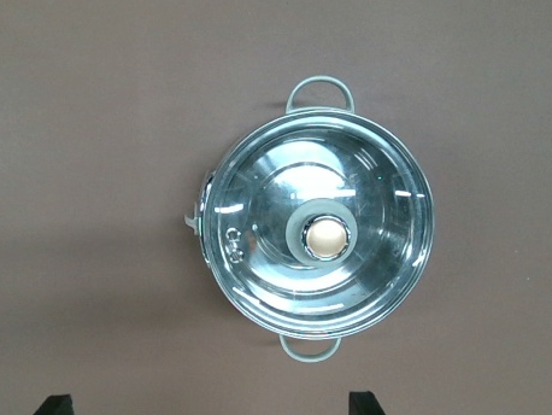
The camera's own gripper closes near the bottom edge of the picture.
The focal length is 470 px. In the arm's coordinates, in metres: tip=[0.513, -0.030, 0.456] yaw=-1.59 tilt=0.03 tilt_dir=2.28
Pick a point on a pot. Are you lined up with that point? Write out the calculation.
Pot: at (310, 222)
Going straight down, the gripper lands at: (238, 239)
Offset right in the picture ≈ 0.071 m
Offset up in the picture ≈ 0.027 m
Picture right, in the arm's axes = (cos(yaw), sin(yaw)) = (cos(-1.59), sin(-1.59)) = (-0.019, -1.000)
Picture up, in the arm's axes = (-sin(yaw), cos(yaw)) = (1.000, -0.019)
Move = offset right * picture right + offset up * picture up = 0.071 * (-0.019, -1.000) + 0.027 * (1.000, -0.019) = (0.026, -0.072) m
Target = tip + move = (0.513, -0.030) + (0.026, -0.072) = (0.539, -0.102) m
Distance to move = sqrt(0.026^2 + (-0.072)^2) = 0.077 m
Lined up (within 0.02 m)? 0.077 >= 0.02, so no
